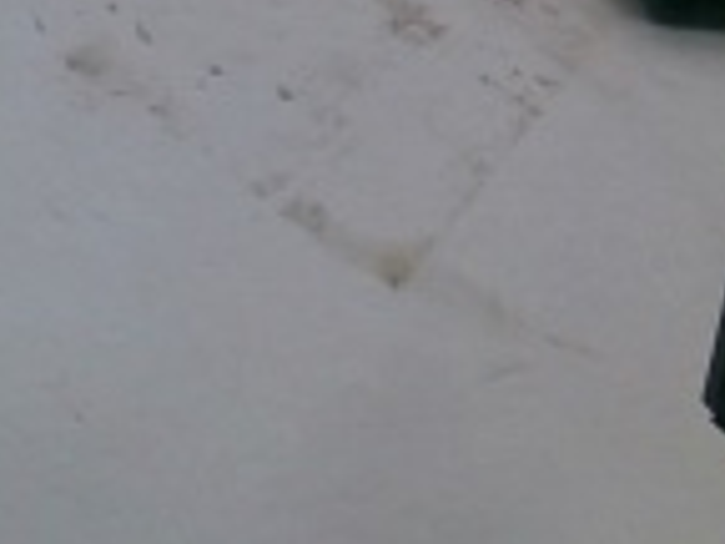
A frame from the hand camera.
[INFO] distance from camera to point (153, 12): 0.219 m
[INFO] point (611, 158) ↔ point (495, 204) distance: 0.033 m
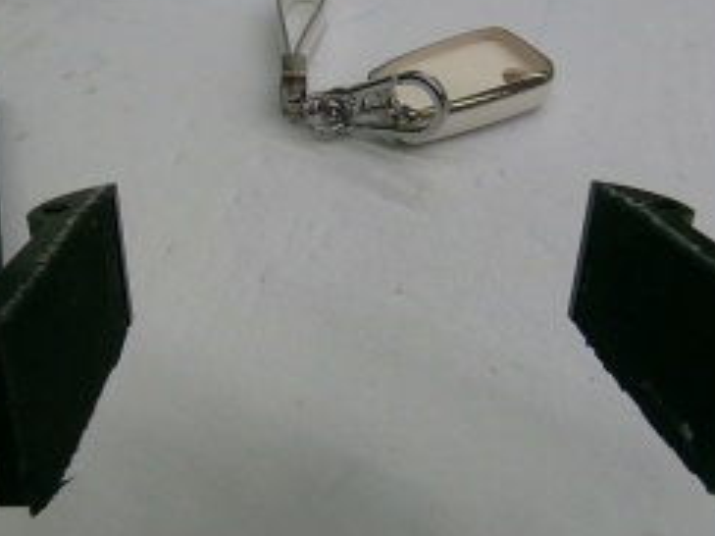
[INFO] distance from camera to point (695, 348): 0.085 m
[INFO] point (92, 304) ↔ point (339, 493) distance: 0.072 m
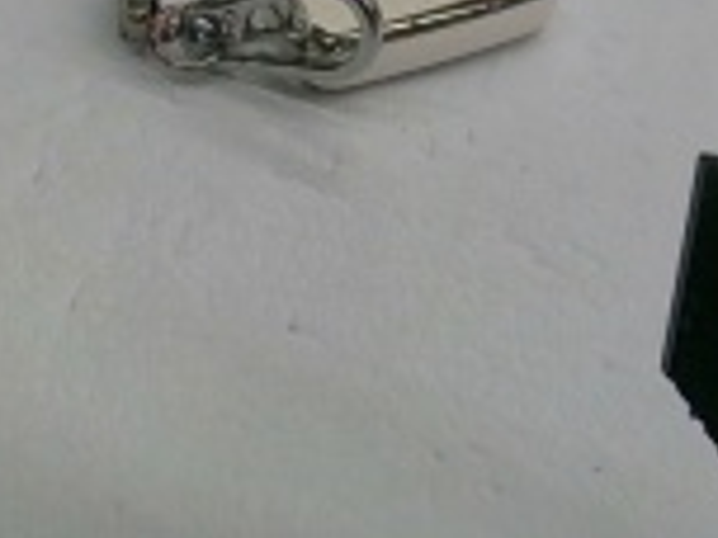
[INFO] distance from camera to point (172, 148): 0.199 m
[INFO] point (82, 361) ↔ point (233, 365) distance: 0.024 m
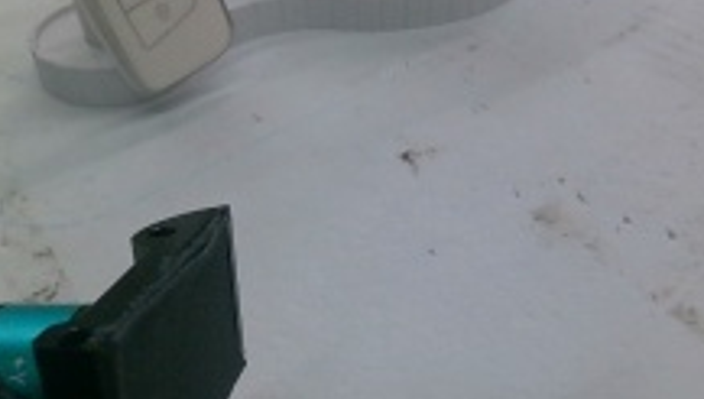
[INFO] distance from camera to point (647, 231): 0.211 m
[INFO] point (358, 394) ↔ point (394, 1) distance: 0.181 m
